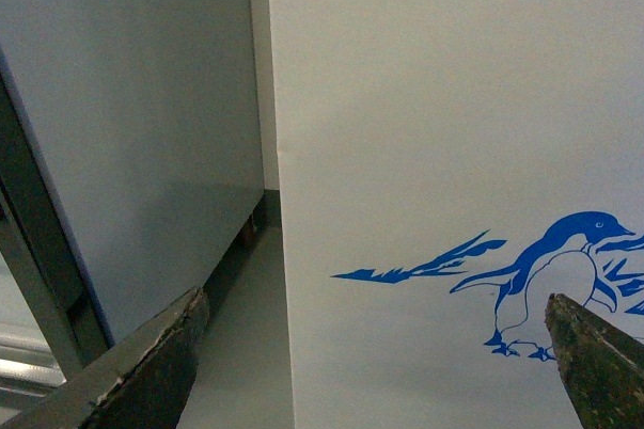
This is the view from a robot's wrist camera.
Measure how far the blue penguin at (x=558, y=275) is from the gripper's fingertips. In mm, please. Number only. 228
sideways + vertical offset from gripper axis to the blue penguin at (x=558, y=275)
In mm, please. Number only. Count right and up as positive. (138, -106)
